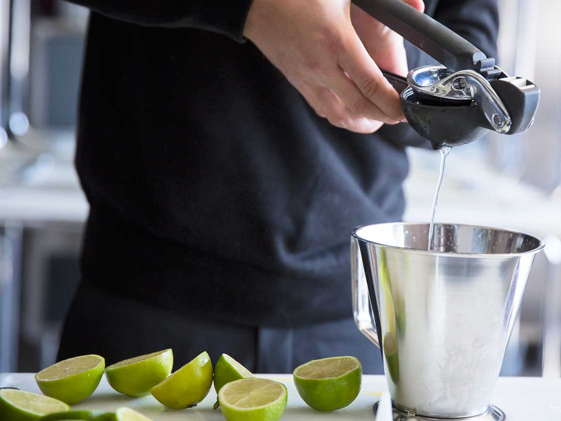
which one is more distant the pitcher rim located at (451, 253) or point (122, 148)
point (122, 148)
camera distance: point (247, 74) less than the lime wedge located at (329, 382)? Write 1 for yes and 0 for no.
0
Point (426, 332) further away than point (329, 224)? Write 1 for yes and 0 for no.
0
